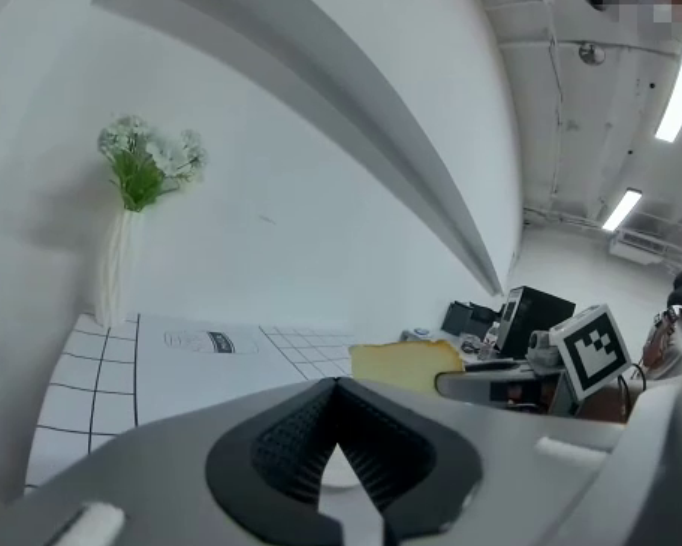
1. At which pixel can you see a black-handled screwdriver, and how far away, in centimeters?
No black-handled screwdriver in view
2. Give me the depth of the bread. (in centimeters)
26 centimetres
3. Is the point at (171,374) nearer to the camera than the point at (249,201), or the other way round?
The point at (171,374)
